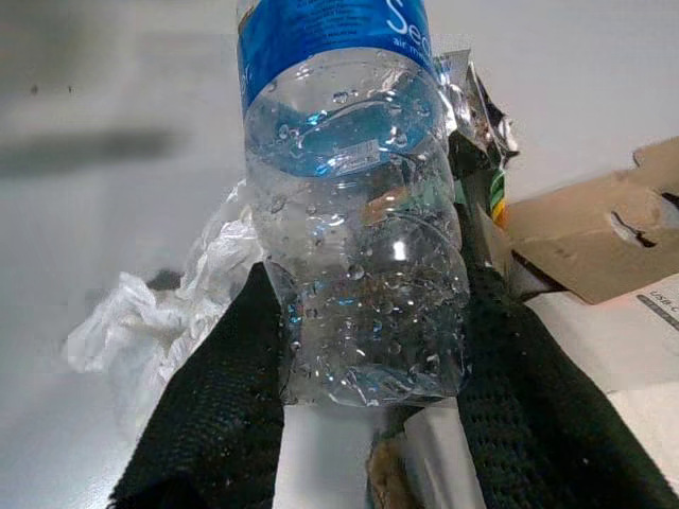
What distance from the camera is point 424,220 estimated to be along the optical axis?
8.8cm

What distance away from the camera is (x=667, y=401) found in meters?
0.104

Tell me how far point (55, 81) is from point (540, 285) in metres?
0.193

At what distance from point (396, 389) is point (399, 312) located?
1.4 cm

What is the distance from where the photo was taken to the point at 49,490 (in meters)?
0.112

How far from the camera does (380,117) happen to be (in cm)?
9.4

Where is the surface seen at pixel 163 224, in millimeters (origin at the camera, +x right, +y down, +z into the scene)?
(-59, -9, 143)

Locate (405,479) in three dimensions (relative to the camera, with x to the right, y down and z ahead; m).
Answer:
(0.018, 0.063, 0.118)

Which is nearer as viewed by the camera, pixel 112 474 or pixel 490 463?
pixel 490 463

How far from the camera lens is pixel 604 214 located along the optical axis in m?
0.165

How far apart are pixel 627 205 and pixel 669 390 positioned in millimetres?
87

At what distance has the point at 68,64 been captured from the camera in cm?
16.5

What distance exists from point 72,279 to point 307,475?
0.093 metres

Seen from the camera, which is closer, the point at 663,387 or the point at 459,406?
the point at 459,406

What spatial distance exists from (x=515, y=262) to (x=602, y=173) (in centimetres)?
6.3

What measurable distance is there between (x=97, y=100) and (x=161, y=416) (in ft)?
0.473

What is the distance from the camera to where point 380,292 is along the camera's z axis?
8.2cm

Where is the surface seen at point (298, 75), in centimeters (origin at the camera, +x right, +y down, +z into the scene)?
(-0.9, -4.0, 9.7)

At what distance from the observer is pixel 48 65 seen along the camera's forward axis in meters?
0.164

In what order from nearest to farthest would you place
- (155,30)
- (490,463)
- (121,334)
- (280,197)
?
(490,463), (280,197), (121,334), (155,30)

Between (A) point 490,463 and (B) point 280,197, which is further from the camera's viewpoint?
(B) point 280,197

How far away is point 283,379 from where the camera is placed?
3.20 inches

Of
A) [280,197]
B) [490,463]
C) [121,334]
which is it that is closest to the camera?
[490,463]
